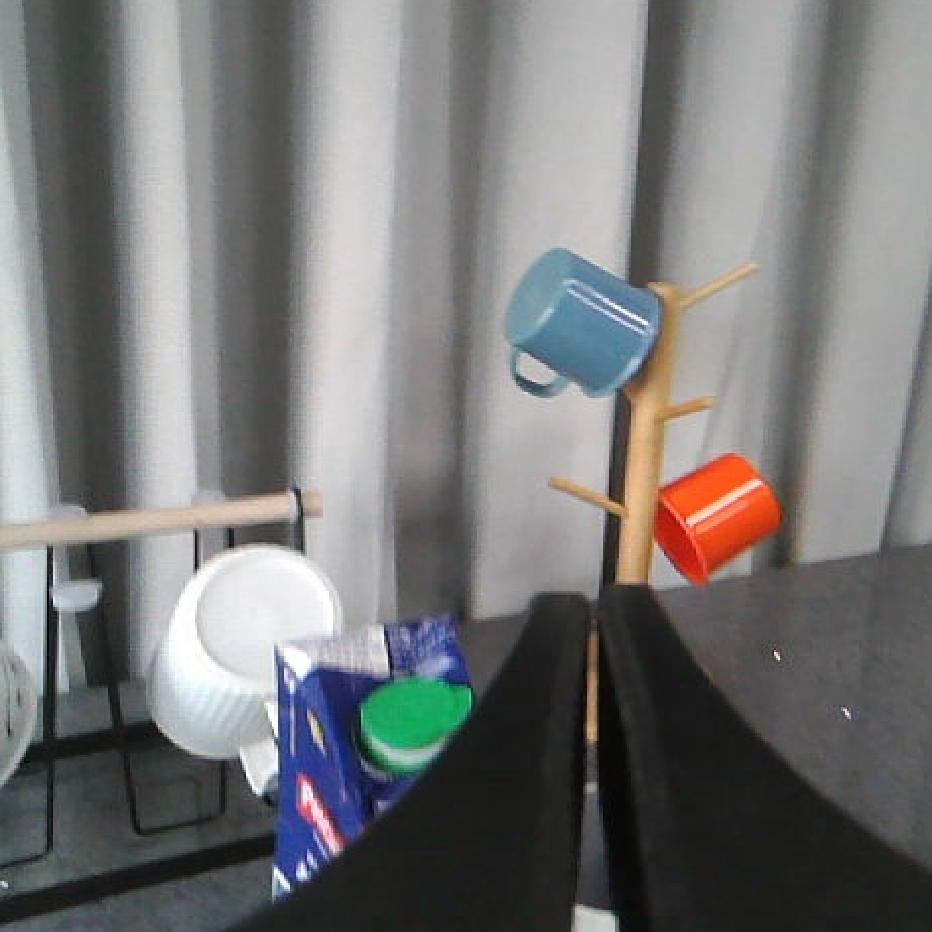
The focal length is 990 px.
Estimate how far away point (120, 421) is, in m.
0.626
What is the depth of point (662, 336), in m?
0.618
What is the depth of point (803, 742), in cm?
64.3
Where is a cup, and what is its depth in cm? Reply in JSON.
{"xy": [577, 317], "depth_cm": 55.8}
